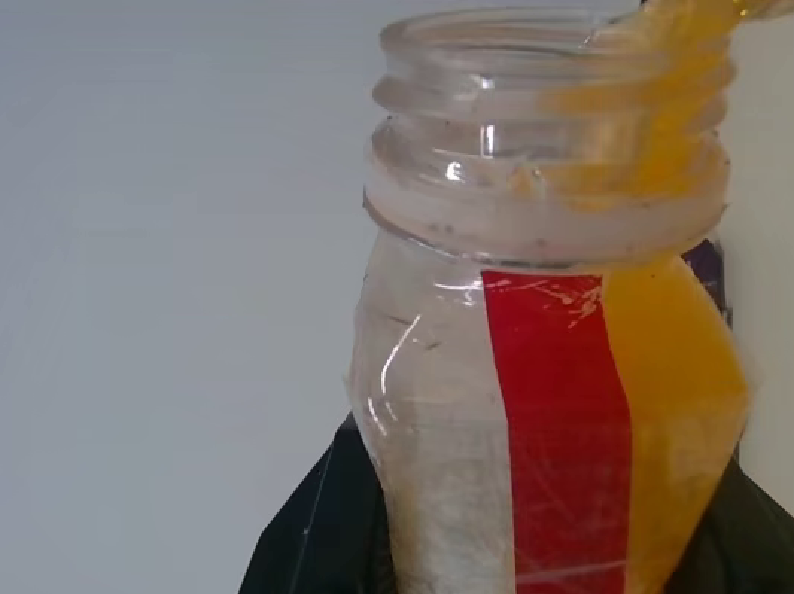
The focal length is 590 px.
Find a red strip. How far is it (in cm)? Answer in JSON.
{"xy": [583, 487], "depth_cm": 6.0}
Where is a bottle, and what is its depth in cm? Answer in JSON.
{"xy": [559, 509], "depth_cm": 6.1}
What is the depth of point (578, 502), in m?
0.061
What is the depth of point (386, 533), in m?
0.067
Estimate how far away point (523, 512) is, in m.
0.062
